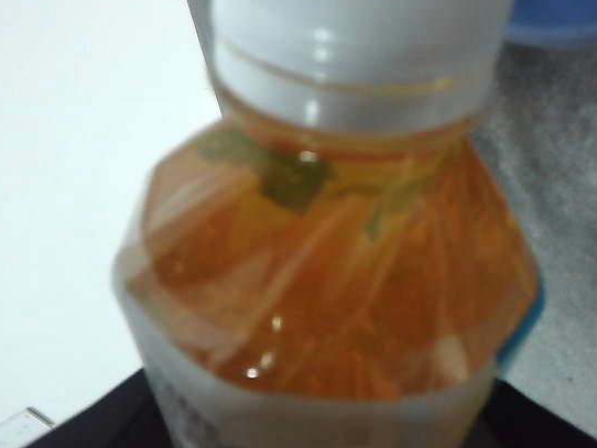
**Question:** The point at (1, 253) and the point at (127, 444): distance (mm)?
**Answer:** 658

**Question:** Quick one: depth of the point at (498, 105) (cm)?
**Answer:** 25.3

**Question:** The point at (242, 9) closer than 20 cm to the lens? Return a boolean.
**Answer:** false

